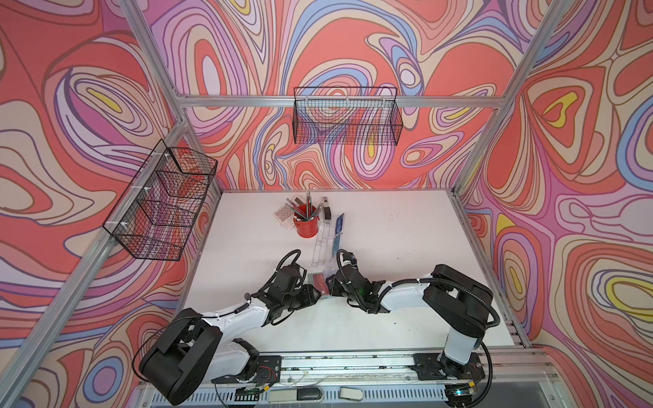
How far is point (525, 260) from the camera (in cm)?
83.8
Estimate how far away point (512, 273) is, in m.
0.91
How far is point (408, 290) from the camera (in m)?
0.57
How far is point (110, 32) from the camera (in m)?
0.64
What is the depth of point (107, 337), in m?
0.63
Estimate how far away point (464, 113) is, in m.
1.00
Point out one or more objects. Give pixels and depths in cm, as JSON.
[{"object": "red pen cup", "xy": [306, 222], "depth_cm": 102.8}, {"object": "aluminium base rail", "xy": [462, 377], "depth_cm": 66.2}, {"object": "pink calculator", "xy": [285, 214], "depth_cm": 112.2}]
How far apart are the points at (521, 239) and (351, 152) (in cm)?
72.4
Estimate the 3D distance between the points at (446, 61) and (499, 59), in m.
0.18
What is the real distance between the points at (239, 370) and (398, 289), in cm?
44.2
